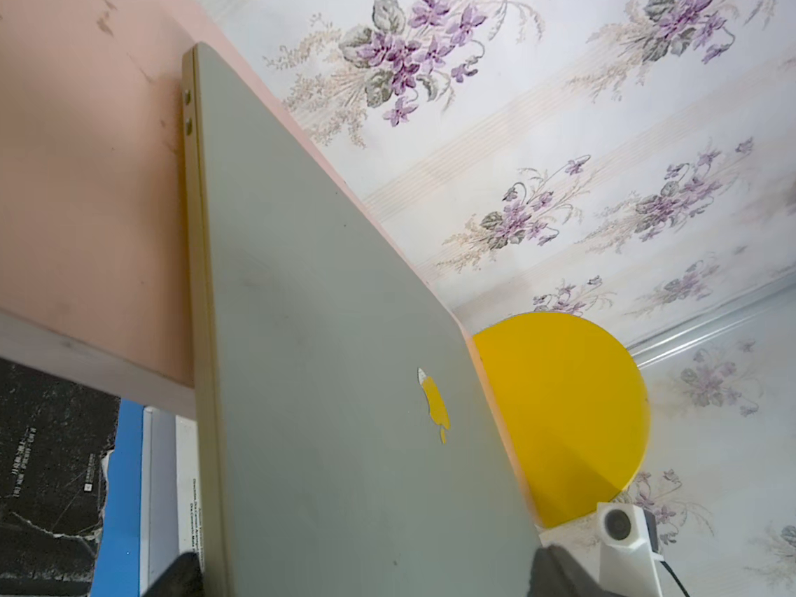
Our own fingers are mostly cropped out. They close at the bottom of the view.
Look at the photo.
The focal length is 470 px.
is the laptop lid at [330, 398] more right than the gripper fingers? No
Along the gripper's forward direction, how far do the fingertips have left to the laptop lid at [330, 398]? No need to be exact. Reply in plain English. 6 cm ahead.
